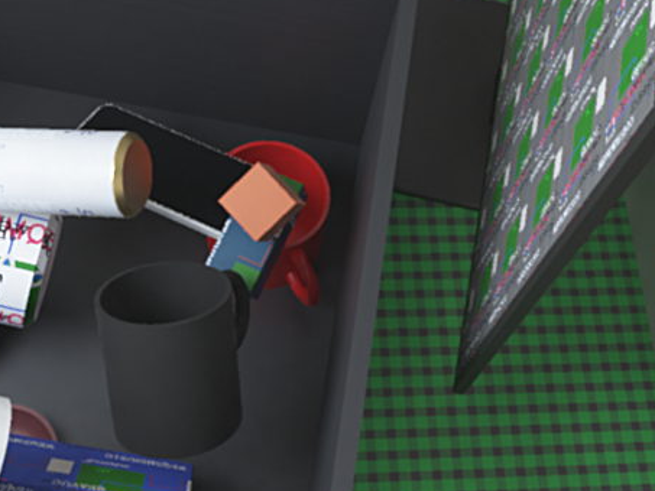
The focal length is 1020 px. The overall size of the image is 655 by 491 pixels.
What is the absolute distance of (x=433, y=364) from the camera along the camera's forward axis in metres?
0.806

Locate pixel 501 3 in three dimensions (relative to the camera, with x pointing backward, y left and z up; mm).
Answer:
(-950, -162, 226)

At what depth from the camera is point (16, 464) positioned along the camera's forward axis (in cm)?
65.3

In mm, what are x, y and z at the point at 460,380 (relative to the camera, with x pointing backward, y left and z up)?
(-689, -90, -92)

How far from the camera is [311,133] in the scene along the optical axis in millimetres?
872

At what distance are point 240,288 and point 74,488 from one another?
16.1cm

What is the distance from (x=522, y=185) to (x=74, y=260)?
373 millimetres

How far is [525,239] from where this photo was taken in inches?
22.63

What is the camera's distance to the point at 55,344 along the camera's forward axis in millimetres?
779

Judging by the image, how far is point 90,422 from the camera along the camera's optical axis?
2.485 ft

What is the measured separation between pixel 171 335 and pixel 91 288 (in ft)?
0.820

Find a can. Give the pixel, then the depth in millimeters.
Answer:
(38, 171), 621 millimeters

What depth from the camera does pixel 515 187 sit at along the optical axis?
2.105 feet

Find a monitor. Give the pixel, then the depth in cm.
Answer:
(557,64), 59.5 cm

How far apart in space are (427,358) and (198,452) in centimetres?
25.4

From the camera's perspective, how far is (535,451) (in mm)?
785
